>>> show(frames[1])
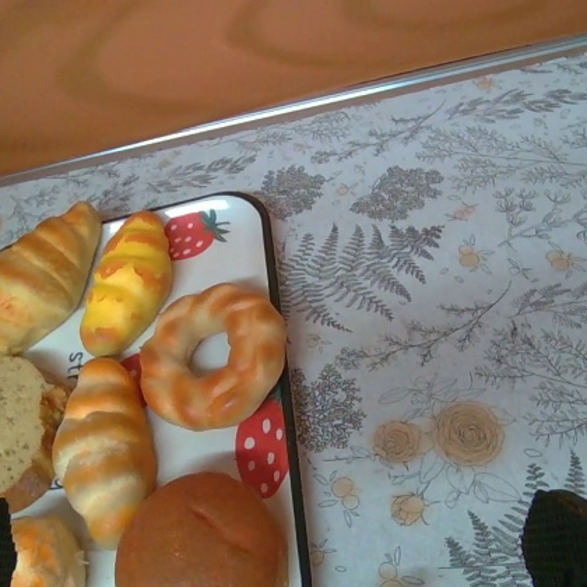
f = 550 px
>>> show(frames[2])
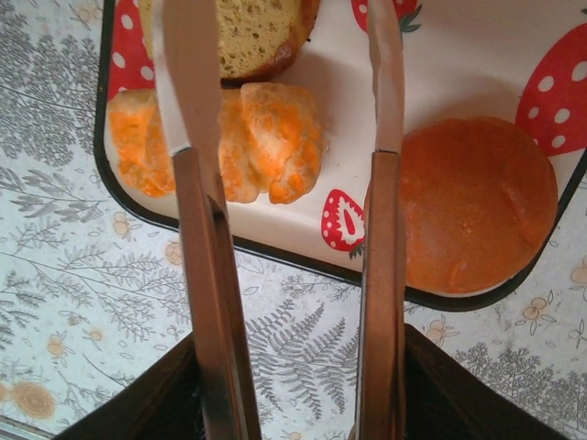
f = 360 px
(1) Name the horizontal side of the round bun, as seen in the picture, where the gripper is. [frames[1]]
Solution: right
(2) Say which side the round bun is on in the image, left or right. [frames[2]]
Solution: right
